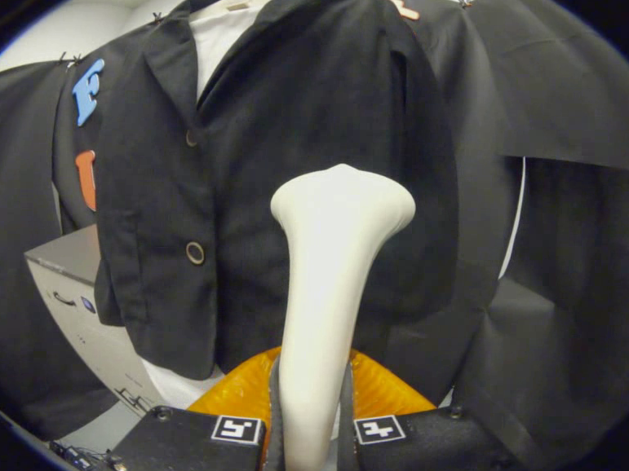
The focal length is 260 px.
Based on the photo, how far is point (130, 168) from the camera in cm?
22.9

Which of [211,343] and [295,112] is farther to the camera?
[211,343]

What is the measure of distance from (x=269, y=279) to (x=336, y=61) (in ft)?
0.74

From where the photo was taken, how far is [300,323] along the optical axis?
111mm

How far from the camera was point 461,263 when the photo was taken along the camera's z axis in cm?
61.4

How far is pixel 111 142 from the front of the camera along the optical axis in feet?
0.75

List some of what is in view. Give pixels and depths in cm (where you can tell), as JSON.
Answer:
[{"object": "grey cabinet", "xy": [71, 289]}, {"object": "white shirt", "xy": [218, 41]}, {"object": "black jacket", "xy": [242, 191], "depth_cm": 21.1}, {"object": "white garment steamer", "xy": [328, 273], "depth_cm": 11.7}]

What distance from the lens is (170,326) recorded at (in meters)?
0.25

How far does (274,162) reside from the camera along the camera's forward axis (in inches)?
7.96

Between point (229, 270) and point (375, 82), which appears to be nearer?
point (375, 82)

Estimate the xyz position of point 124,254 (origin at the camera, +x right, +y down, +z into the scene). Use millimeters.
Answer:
(-228, 24, 254)

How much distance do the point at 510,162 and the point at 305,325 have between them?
0.67 metres

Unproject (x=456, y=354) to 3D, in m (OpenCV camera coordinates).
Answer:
(0.434, 0.413, 0.634)

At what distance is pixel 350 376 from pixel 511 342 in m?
0.66

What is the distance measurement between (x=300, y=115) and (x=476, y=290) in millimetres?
675

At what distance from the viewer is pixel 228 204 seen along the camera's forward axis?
216 mm

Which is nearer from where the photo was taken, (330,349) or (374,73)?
(330,349)

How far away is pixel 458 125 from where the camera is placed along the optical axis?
0.55 m
